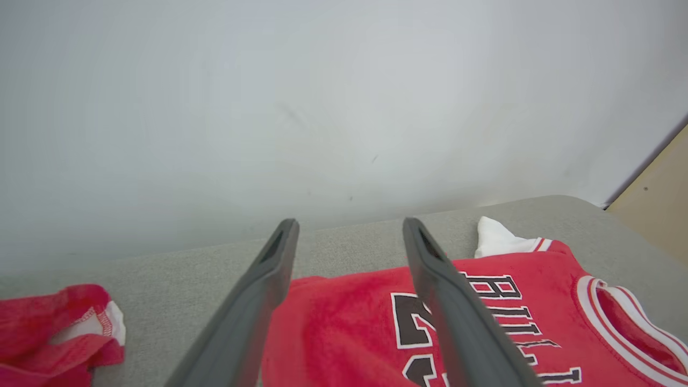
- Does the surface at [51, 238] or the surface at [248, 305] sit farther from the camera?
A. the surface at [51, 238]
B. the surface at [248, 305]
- A
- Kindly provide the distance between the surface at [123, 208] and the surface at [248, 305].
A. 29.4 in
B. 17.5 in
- B
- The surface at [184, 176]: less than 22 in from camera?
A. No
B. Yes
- B
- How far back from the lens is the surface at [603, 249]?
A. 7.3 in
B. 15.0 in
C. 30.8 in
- B
